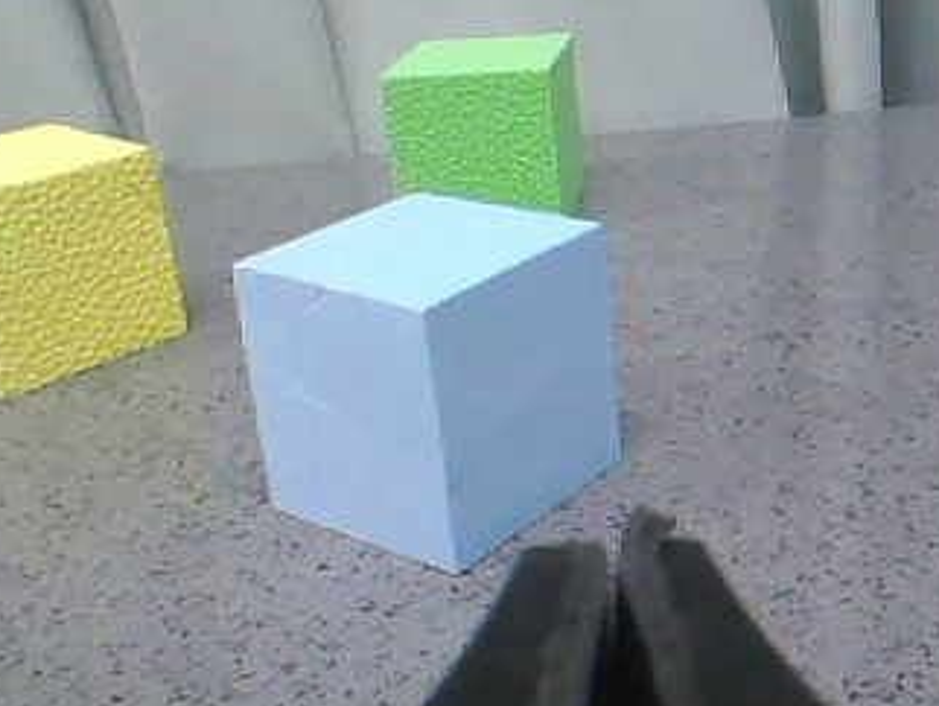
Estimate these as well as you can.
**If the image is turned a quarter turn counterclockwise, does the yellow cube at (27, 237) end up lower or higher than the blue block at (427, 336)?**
lower

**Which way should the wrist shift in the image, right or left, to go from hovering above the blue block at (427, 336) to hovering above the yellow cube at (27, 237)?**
left

